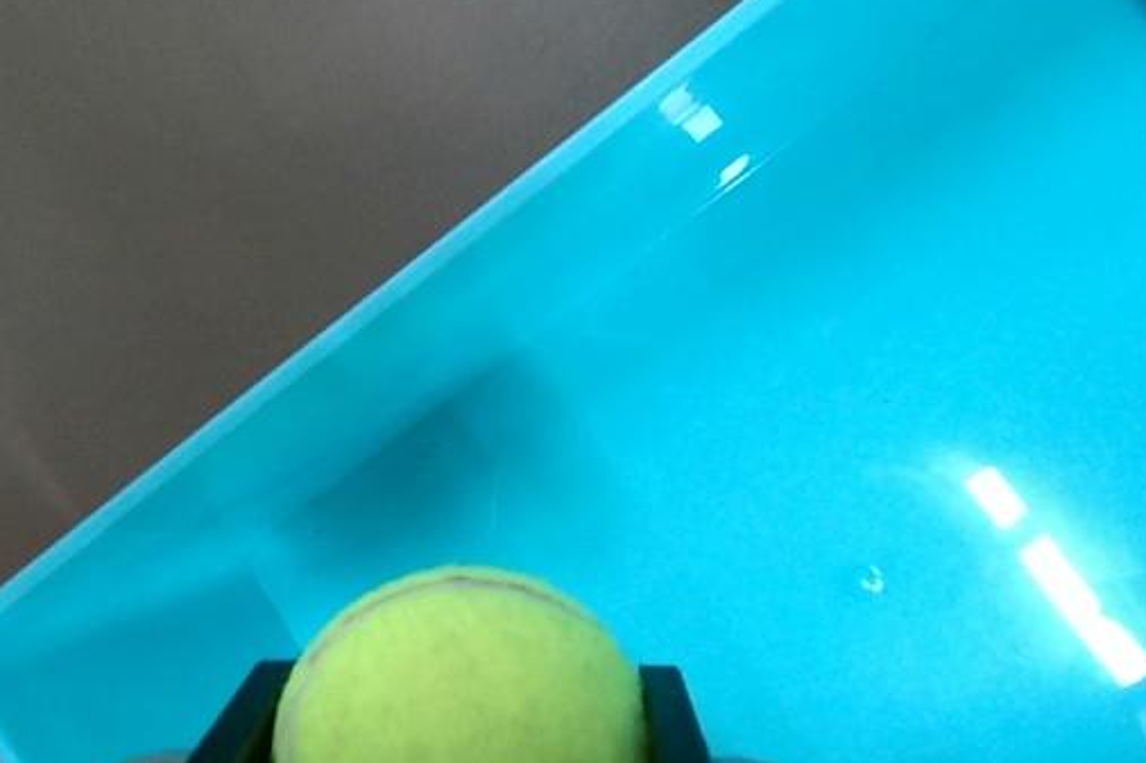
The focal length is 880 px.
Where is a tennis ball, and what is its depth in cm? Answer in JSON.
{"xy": [463, 725], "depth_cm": 13.0}
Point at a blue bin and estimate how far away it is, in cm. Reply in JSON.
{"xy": [839, 367], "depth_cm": 25.3}
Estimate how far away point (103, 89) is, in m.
0.285
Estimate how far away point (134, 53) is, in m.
0.283
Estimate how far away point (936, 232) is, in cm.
24.7
